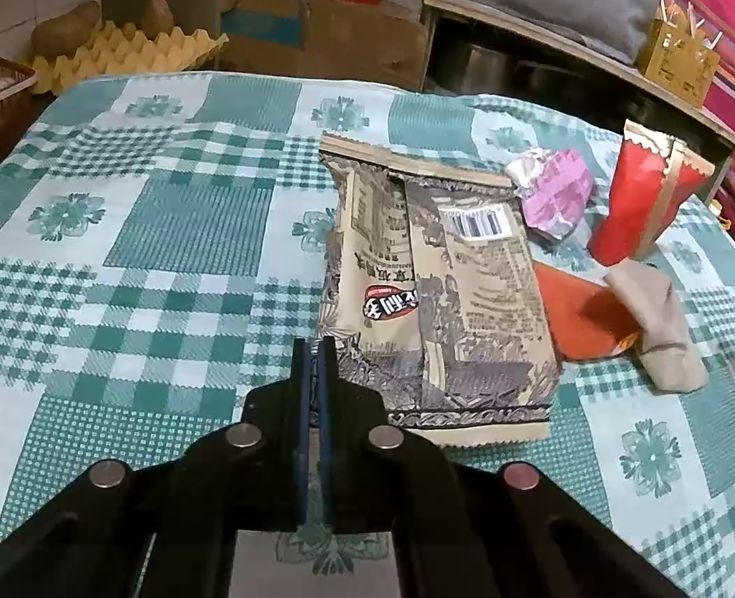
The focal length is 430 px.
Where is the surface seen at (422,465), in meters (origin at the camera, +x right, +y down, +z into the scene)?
(0.011, 0.030, 0.075)

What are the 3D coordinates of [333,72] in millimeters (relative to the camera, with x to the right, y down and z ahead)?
(-48, -366, 637)

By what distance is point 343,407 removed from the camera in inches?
3.73

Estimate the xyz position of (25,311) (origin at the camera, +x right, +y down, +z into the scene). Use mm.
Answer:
(-157, 11, 156)

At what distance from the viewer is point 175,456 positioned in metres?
0.138

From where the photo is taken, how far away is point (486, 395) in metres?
0.143

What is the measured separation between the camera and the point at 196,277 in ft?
0.642

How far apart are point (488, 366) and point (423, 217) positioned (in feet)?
0.212

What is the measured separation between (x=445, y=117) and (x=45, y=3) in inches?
26.28

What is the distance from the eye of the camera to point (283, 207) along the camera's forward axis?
0.246 meters

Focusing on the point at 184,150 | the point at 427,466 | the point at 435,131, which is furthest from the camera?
the point at 435,131

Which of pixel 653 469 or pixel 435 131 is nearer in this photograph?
pixel 653 469

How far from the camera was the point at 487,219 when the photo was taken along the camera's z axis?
0.596 ft

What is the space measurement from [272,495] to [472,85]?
912 mm

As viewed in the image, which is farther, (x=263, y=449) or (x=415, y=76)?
(x=415, y=76)

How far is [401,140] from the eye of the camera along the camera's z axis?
33.5cm

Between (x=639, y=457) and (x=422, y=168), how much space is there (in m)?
0.178

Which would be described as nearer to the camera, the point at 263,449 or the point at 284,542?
the point at 263,449

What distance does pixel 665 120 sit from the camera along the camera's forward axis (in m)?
0.780

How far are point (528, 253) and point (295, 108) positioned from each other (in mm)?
241

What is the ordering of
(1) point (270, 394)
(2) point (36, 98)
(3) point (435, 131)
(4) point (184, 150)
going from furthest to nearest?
(2) point (36, 98)
(3) point (435, 131)
(4) point (184, 150)
(1) point (270, 394)

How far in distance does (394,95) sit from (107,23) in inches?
24.29

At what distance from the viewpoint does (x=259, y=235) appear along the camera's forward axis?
0.224 metres
